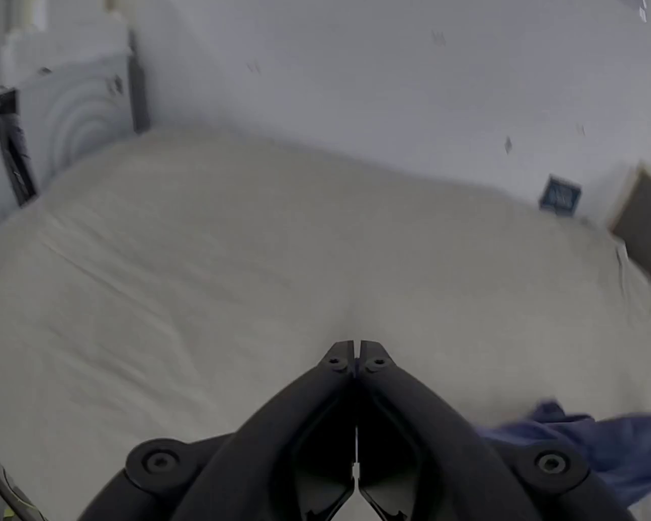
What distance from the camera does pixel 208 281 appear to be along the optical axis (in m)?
0.494

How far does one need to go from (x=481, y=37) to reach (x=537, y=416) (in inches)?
40.00

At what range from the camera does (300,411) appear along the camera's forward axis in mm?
73

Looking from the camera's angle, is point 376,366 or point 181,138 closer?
point 376,366

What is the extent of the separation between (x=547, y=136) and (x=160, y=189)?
4.180ft

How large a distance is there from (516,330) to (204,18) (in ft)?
4.661

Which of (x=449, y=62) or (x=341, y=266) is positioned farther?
(x=449, y=62)

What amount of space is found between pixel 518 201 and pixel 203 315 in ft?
3.481

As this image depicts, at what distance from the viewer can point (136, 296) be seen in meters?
0.444

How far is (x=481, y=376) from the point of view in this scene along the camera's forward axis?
1.311ft

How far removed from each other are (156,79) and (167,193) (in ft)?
2.713

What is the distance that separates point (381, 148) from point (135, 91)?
1233 mm

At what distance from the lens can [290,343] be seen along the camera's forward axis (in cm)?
42.9

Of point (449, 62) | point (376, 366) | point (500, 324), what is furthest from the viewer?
point (449, 62)

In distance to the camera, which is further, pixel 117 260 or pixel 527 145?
pixel 527 145

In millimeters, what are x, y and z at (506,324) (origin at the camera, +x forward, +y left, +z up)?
(475, -343, -135)

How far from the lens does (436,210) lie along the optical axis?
0.758 m

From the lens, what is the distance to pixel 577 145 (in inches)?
28.62

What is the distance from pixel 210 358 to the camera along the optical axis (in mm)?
394

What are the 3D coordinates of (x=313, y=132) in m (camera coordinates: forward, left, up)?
(1.008, 0.053, 0.479)

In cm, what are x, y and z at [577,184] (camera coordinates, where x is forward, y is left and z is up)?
(81.5, -100.4, 27.1)

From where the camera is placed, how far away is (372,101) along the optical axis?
0.877 meters

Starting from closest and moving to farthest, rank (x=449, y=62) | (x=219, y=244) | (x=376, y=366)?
(x=376, y=366)
(x=219, y=244)
(x=449, y=62)
